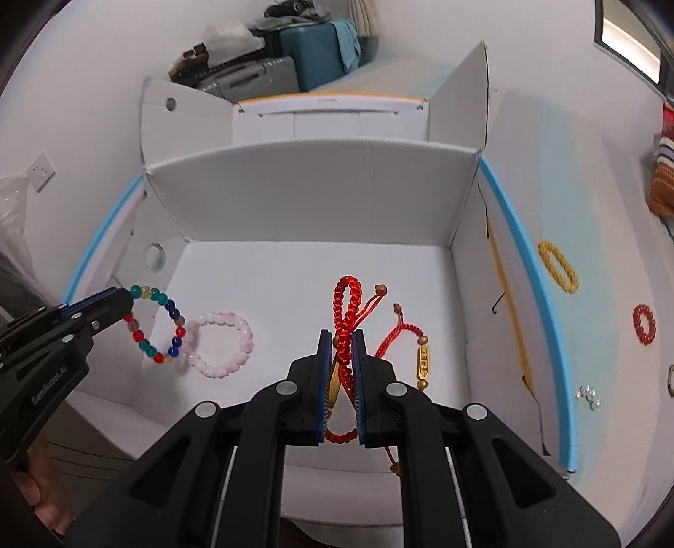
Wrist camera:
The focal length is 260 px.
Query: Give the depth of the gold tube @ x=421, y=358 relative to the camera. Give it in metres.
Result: 0.200 metres
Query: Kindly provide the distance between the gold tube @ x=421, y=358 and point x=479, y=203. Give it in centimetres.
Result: 13.5 centimetres
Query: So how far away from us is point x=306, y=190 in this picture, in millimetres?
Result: 227 millimetres
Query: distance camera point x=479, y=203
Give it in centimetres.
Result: 18.4 centimetres
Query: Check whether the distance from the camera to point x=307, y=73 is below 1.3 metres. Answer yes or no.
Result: yes
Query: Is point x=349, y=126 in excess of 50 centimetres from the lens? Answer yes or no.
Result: no
